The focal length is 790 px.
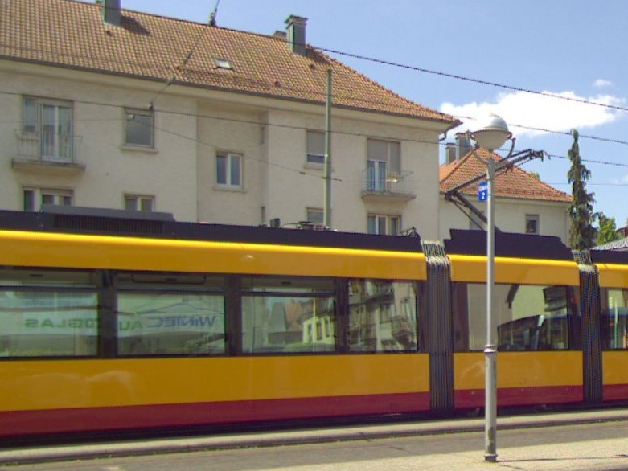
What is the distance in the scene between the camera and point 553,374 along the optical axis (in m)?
14.7

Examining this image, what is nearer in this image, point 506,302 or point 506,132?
point 506,132

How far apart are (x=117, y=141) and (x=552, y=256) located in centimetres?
1858

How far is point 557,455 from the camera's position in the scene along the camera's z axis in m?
7.93

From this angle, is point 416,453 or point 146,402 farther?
point 146,402

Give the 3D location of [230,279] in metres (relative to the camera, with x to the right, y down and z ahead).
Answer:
(-1.25, 0.67, 12.95)

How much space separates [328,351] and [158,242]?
3095 mm

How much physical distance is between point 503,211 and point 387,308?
125 feet

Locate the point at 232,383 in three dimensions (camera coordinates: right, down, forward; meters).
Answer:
(-1.23, 2.22, 12.73)

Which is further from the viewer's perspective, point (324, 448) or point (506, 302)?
point (506, 302)

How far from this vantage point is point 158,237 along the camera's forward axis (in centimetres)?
1271

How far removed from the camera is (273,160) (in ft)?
103

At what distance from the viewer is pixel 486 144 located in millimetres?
8957

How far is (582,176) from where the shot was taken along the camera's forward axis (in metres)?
48.6

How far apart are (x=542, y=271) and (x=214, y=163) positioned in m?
18.6

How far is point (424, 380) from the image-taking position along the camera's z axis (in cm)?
1380

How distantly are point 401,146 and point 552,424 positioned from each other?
22215 mm

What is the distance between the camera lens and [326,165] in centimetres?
2721

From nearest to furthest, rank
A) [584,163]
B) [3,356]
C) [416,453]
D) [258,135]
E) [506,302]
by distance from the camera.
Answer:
[416,453] → [3,356] → [506,302] → [258,135] → [584,163]

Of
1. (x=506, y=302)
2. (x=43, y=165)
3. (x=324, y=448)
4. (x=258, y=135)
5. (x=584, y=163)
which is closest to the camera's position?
(x=324, y=448)

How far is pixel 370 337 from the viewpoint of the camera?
13.8 meters

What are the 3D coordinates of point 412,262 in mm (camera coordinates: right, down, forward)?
(1749, 450, 14018)

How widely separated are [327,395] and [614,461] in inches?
243
